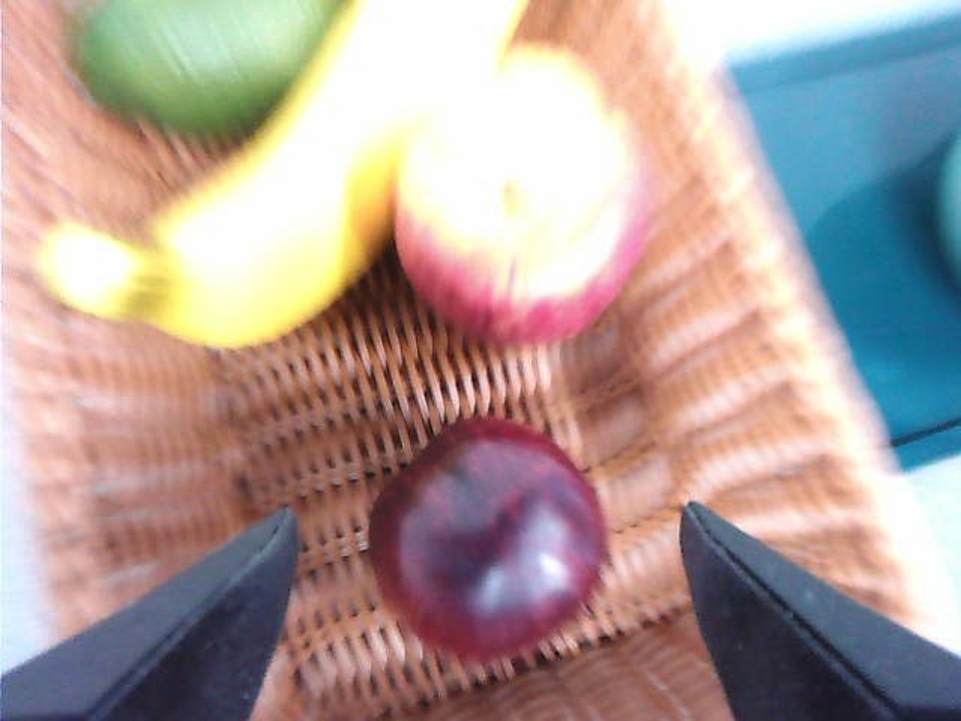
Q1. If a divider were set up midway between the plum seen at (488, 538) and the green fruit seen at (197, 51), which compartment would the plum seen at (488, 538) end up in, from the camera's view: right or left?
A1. right

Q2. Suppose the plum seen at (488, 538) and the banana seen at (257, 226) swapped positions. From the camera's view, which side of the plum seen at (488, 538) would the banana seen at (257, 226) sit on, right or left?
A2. right

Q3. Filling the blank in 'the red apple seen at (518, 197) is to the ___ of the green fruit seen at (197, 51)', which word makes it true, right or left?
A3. right

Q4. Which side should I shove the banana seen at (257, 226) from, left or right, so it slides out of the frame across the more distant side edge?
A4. left

